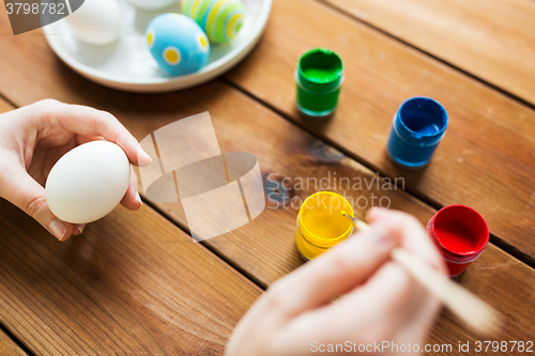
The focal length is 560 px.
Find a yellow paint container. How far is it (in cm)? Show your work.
Pixel: (322, 223)
Opposite edges: (303, 257), (338, 195)
Span in pixels = sqrt((338 - 303)^2 + (257 - 195)^2) = 71 px
Actual span ≈ 4.1 cm
Distance from the camera = focal length * actual span / span in pixels = 560 * 4.1 / 71 = 32.3 cm
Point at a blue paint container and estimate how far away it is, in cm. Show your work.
Pixel: (416, 132)
Opposite edges: (400, 166), (431, 98)
Span in pixels = sqrt((431 - 400)^2 + (166 - 98)^2) = 75 px
Actual span ≈ 4.6 cm
Distance from the camera = focal length * actual span / span in pixels = 560 * 4.6 / 75 = 34.3 cm
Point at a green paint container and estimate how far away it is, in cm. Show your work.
Pixel: (319, 82)
Opposite edges: (315, 117), (322, 48)
Span in pixels = sqrt((322 - 315)^2 + (117 - 48)^2) = 69 px
Actual span ≈ 4.6 cm
Distance from the camera = focal length * actual span / span in pixels = 560 * 4.6 / 69 = 37.3 cm
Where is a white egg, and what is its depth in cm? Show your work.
Pixel: (88, 182)
Opposite edges: (54, 213), (123, 151)
Span in pixels = sqrt((123 - 54)^2 + (213 - 151)^2) = 93 px
Actual span ≈ 4.9 cm
Distance from the camera = focal length * actual span / span in pixels = 560 * 4.9 / 93 = 29.5 cm
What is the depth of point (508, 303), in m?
0.316
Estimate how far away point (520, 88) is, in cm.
38.5
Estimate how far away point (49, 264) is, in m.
0.328
